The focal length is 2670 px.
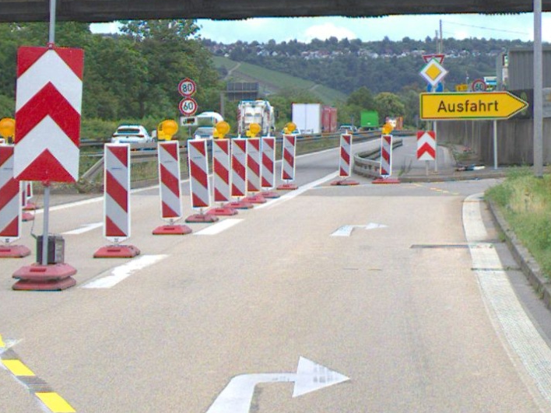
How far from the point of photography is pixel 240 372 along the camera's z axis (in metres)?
16.2

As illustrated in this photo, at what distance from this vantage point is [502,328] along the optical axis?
19871 millimetres

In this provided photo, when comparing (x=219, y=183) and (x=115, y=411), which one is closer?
(x=115, y=411)

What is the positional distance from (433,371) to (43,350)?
2802 millimetres

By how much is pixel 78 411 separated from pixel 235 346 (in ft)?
12.1

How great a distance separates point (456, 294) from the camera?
23835 millimetres

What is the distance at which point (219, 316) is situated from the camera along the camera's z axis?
2092 cm

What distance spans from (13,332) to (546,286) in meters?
7.29

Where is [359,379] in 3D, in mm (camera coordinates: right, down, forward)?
(505, 1029, 16012)

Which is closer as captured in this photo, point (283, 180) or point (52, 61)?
point (52, 61)

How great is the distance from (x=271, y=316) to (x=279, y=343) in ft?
7.85

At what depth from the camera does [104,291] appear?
2392 centimetres

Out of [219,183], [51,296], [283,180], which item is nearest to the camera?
[51,296]

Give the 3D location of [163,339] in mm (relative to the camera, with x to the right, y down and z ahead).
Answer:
(-783, 928, 18756)

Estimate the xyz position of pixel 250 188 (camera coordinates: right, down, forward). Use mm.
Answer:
(-414, -299, 44179)

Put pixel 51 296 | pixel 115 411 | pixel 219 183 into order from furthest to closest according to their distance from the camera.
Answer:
pixel 219 183
pixel 51 296
pixel 115 411

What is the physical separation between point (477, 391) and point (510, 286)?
9.88 metres

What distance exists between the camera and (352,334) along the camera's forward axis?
19.2 meters

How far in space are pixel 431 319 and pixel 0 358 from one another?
4.69 m

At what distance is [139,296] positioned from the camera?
23.2 m

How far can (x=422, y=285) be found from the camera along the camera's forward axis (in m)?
25.2

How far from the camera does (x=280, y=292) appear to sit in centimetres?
2402
